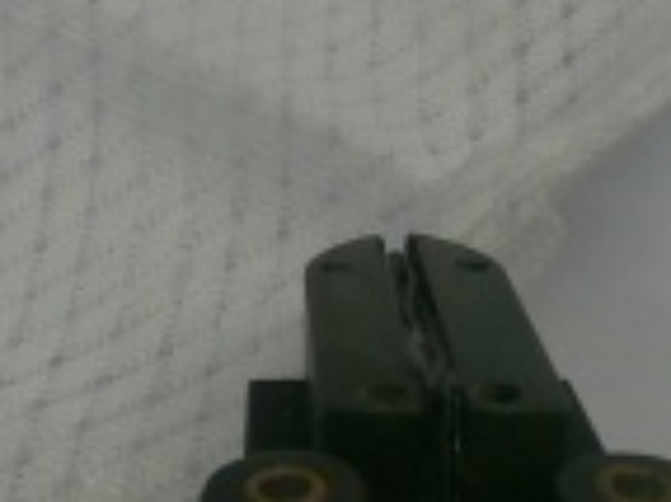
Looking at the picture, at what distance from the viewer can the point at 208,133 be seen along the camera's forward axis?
0.16 meters

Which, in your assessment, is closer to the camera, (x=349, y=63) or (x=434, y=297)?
(x=434, y=297)

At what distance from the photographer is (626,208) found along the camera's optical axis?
0.15 m

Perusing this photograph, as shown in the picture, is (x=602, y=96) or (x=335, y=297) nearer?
(x=335, y=297)

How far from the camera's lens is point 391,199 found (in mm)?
146

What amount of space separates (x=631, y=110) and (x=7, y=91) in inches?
3.81

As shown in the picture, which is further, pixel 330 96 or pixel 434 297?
pixel 330 96

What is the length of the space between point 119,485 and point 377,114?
65 mm

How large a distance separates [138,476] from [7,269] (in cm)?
4.0

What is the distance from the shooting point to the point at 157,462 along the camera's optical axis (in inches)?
5.06

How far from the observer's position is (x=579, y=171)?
14.8cm

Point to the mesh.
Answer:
[16,58]

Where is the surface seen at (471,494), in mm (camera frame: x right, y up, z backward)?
(10, -19, -79)

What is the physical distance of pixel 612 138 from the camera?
0.494 feet

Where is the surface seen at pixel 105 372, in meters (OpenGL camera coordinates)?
(-0.031, -0.017, -0.137)

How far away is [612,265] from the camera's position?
148mm

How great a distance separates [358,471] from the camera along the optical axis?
0.08 m
